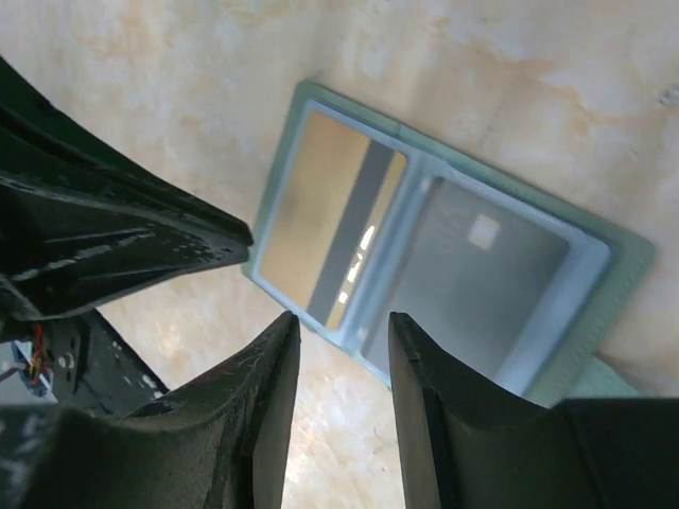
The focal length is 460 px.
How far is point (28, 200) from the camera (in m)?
0.146
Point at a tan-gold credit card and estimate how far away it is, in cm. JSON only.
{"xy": [346, 172], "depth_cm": 19.8}
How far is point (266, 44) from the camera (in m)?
0.222
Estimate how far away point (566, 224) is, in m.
0.150
